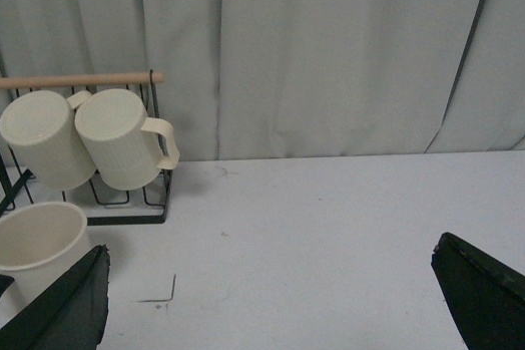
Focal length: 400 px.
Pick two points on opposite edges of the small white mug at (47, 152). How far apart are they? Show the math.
Actual span ≈ 11.3 cm
Endpoints: (43, 90), (50, 187)
Span in pixels = √((50 - 43)² + (187 - 90)²) = 97 px
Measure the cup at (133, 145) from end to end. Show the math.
Actual span ≈ 11.6 cm
Endpoints: (104, 90), (151, 179)
Span in pixels = √((151 - 104)² + (179 - 90)²) = 101 px
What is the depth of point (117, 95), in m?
0.44
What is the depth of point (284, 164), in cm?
63.1
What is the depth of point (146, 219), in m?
0.51
